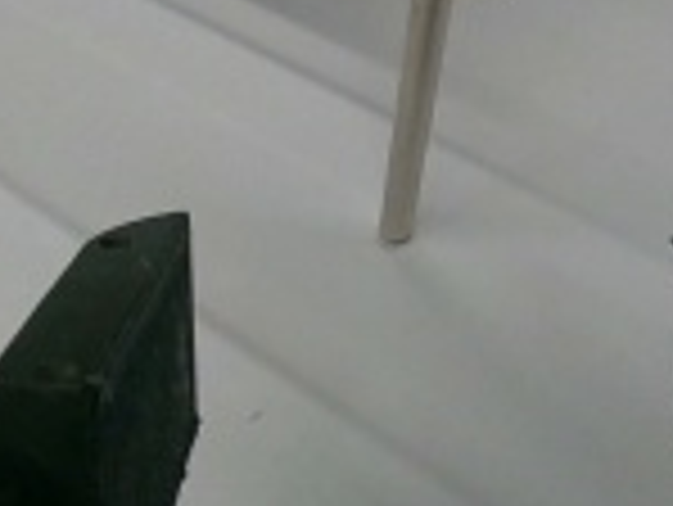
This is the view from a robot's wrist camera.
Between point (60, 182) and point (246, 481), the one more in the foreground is point (246, 481).
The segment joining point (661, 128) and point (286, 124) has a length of seven centimetres.
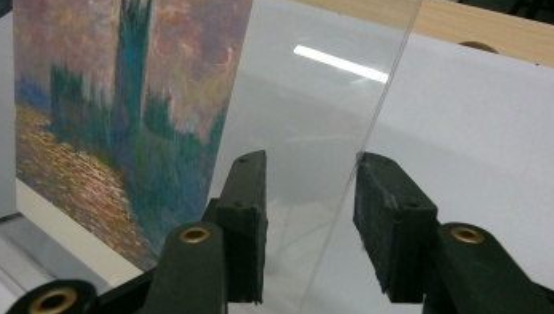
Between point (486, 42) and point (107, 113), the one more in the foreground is point (107, 113).
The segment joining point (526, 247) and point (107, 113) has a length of twenty-seven centimetres.
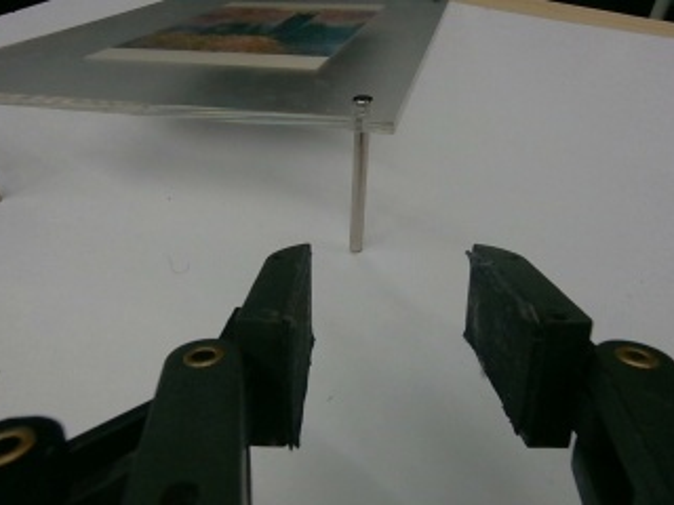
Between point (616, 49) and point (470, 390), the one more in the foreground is point (470, 390).
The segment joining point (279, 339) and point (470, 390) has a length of eleven centimetres.
